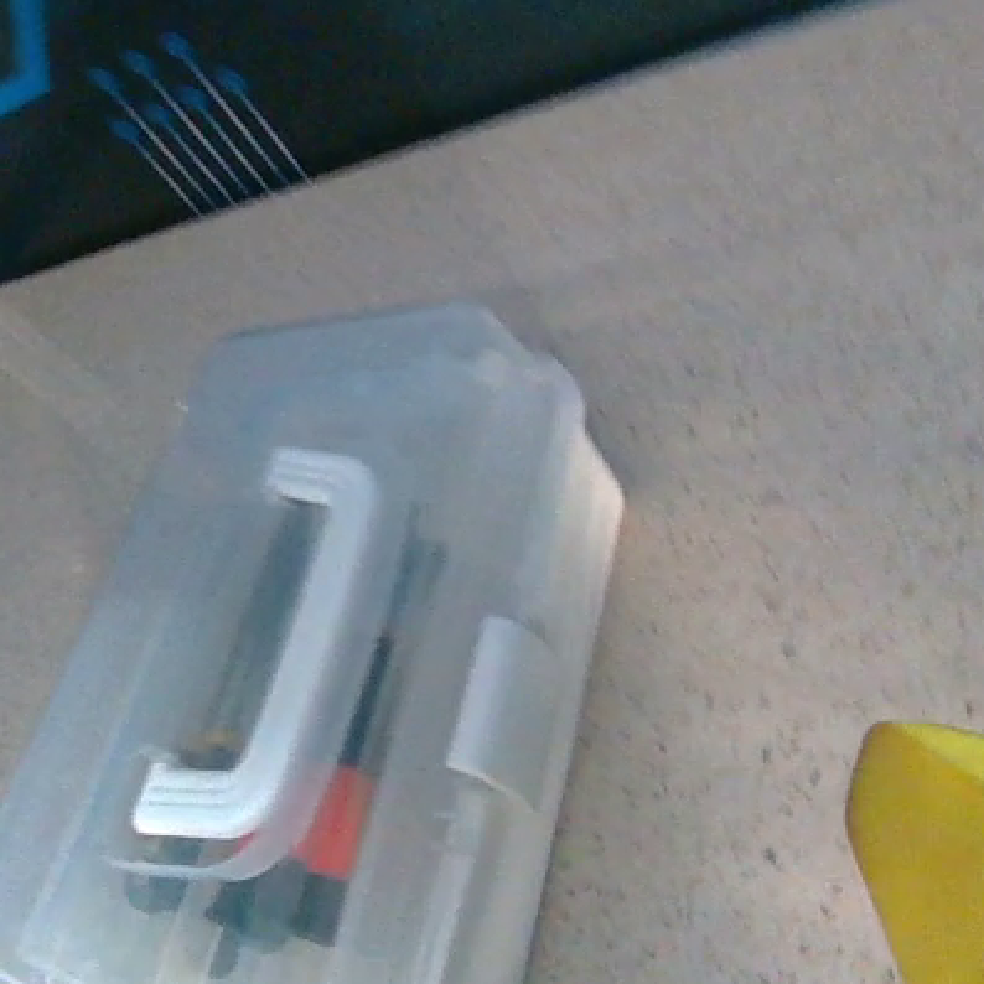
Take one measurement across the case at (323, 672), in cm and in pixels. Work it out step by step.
Actual size ≈ 18.1 cm
Edge pixels: (89, 623), (574, 726)
Size in pixels = √((574 - 89)² + (726 - 623)²) = 496 px
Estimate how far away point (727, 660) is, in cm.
33.8
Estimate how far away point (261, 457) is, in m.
0.37
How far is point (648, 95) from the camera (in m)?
0.54
